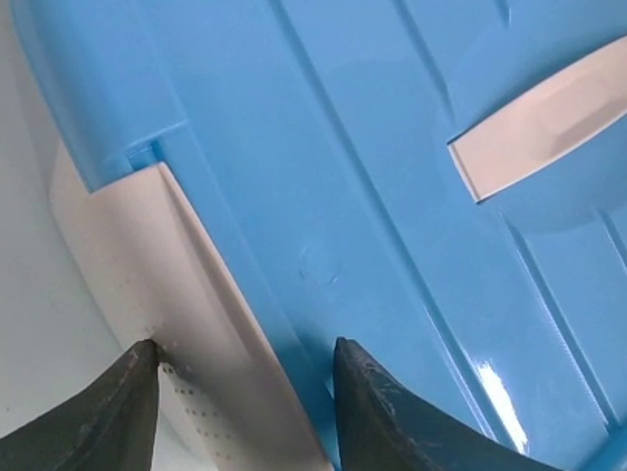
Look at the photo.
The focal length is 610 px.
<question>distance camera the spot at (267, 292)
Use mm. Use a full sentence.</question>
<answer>The distance between the lens and the spot at (267, 292) is 137 mm.</answer>
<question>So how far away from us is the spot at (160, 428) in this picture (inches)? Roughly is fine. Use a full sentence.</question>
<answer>The spot at (160, 428) sits 12 in from the camera.</answer>
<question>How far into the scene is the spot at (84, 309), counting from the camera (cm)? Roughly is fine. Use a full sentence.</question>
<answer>From the viewpoint of this photo, the spot at (84, 309) is 29 cm away.</answer>
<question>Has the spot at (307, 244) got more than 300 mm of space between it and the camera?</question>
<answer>Nope</answer>
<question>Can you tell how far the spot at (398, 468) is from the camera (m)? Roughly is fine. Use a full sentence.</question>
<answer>The spot at (398, 468) sits 0.08 m from the camera.</answer>
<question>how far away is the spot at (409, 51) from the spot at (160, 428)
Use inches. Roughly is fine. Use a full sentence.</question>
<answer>The Euclidean distance from the spot at (160, 428) to the spot at (409, 51) measures 9 in.</answer>
